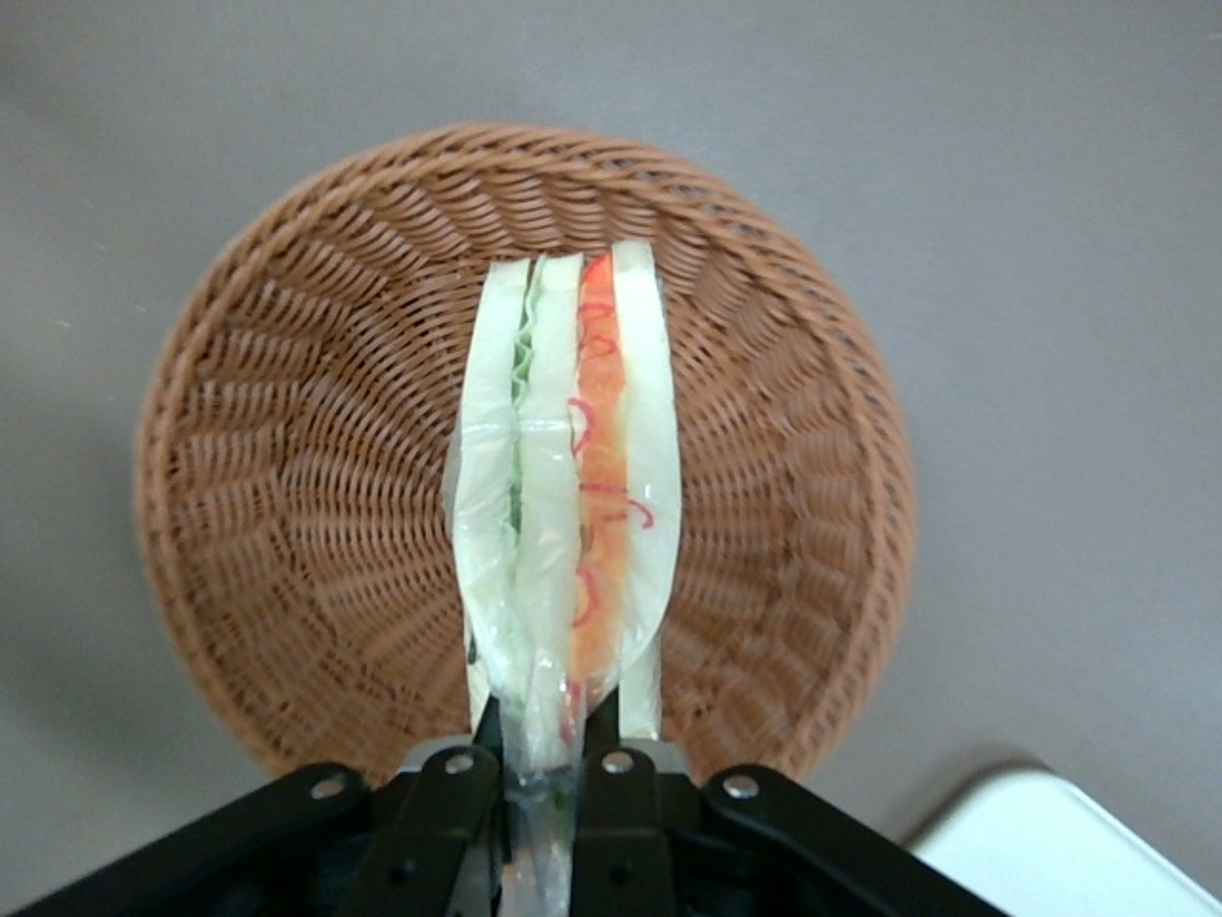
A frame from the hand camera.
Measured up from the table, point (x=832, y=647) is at 0.05m.
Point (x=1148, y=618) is 0.00m above the table.
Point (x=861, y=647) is 0.06m above the table.
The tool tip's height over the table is 0.17m.
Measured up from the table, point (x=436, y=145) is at 0.06m.
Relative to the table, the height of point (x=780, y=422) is 0.02m.
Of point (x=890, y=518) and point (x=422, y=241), point (x=422, y=241) is lower.
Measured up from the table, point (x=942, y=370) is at 0.00m.
